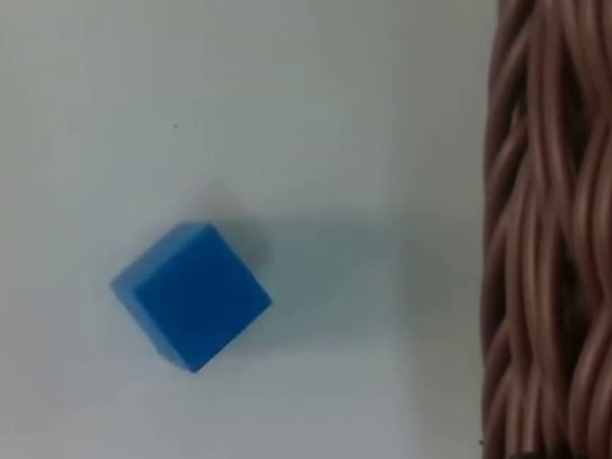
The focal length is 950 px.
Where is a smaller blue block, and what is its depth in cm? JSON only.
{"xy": [193, 294], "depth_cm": 26.4}
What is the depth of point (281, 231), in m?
0.298
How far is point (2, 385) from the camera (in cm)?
27.0
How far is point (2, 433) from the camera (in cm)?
27.0
